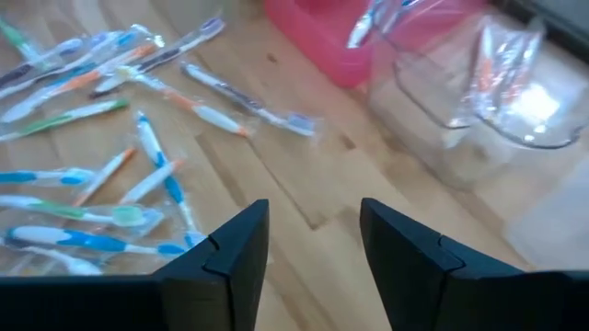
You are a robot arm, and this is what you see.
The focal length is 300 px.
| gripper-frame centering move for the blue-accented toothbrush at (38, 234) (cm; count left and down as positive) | [23.5, 9.6] |
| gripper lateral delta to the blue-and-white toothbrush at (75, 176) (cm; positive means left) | 22.3 |
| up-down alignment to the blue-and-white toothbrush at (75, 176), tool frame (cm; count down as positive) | 5.8 |
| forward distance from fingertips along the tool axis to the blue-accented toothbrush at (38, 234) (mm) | 127 |
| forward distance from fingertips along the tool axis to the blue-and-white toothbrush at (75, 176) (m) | 0.171 |
